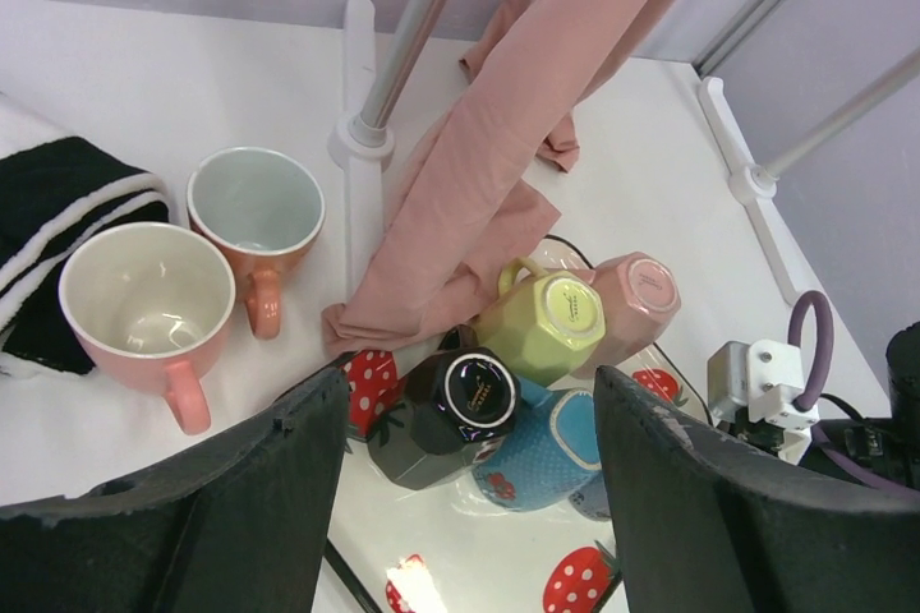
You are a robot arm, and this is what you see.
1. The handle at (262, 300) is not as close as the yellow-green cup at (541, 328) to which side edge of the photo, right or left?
right
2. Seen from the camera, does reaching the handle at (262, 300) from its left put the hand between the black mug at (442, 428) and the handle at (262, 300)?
no
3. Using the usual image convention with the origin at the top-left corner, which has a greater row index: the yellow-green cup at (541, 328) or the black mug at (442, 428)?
the black mug
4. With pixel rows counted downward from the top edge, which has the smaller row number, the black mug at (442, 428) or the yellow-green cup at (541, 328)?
the yellow-green cup
